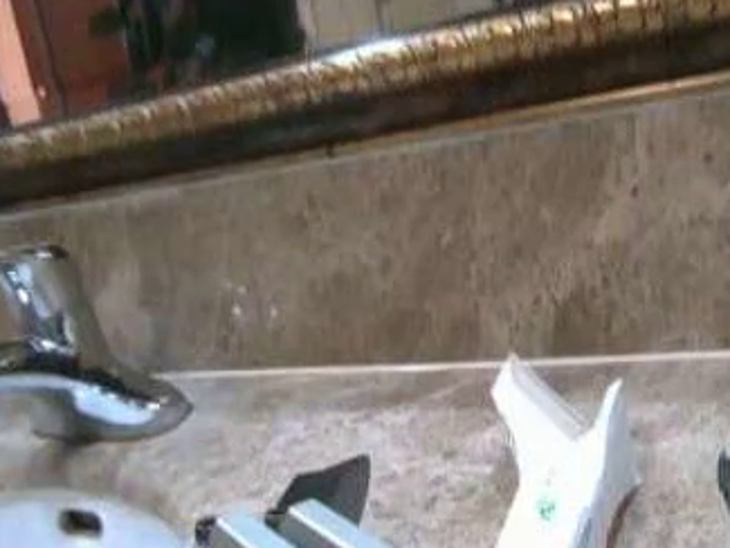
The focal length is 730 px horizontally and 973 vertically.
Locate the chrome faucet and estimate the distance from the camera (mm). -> column 28, row 364, 566 mm
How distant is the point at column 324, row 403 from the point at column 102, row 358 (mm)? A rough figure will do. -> 182 mm
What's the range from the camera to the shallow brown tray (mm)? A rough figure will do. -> not visible
